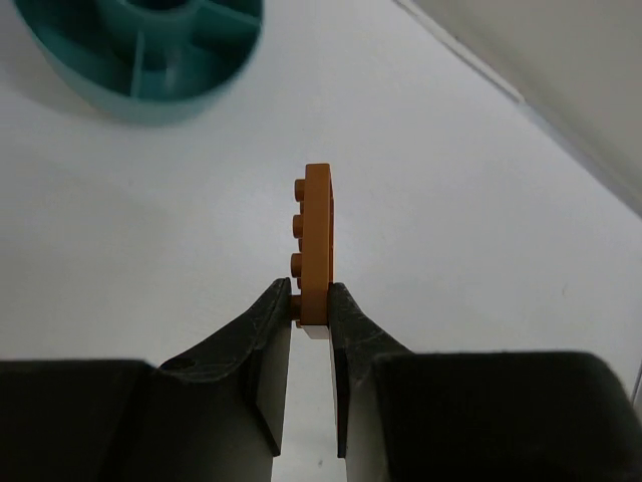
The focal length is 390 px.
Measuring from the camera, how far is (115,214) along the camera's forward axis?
32.2 centimetres

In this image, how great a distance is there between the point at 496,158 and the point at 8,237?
0.517 m

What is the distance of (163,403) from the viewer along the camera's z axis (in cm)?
3.9

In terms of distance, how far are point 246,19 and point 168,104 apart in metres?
0.083

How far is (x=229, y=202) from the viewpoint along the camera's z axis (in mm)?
361

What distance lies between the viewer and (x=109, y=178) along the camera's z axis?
0.318 meters

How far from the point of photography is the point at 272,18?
0.368 metres

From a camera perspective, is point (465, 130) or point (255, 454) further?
point (465, 130)

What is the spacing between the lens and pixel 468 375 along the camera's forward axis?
3.3 centimetres

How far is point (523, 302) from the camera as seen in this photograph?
0.543 meters

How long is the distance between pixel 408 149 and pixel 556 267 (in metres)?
0.308

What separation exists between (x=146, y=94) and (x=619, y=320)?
761mm

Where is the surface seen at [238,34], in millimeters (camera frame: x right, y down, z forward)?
(-63, -155, 285)

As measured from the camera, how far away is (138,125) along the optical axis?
1.067ft

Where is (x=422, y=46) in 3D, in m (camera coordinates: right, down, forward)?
(0.113, -0.228, 0.444)

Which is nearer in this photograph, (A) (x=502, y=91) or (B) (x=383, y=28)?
(B) (x=383, y=28)

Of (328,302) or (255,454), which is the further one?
(328,302)

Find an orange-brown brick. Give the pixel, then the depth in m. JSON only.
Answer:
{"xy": [319, 231], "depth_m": 0.144}

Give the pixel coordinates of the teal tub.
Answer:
(162,99)
